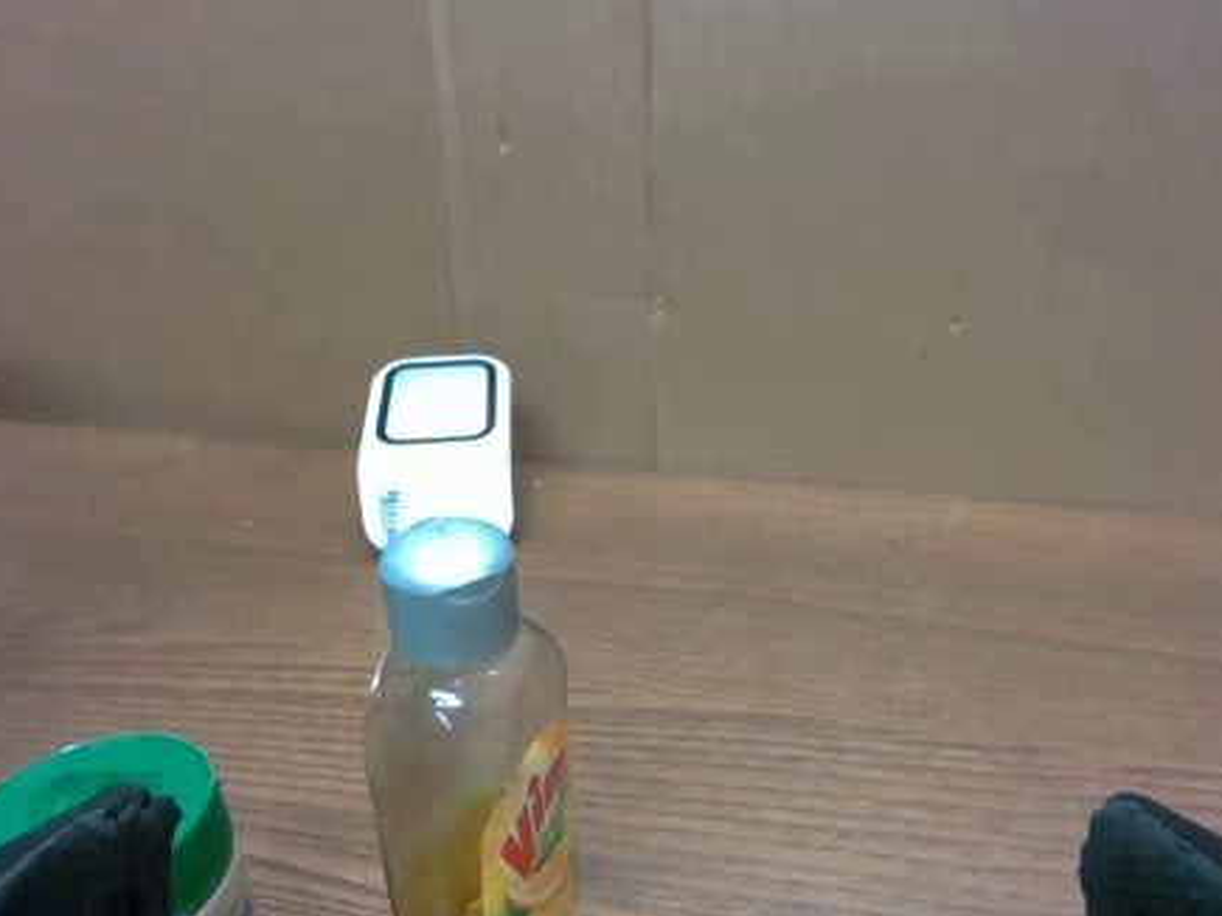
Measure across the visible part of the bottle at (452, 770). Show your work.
True size: about 4.9 cm
Endpoints: (366, 778), (565, 760)
Size in pixels = sqrt((565 - 366)^2 + (778 - 760)^2) = 200 px
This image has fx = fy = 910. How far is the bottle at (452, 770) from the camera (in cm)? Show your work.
Distance from the camera = focal length * true size / size in pixels = 910 * 4.9 / 200 = 22.3 cm
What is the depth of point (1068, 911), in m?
0.309
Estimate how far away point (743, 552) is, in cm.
55.0
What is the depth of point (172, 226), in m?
0.694
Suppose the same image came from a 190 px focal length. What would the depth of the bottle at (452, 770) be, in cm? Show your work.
Distance from the camera = focal length * true size / size in pixels = 190 * 4.9 / 200 = 4.7 cm
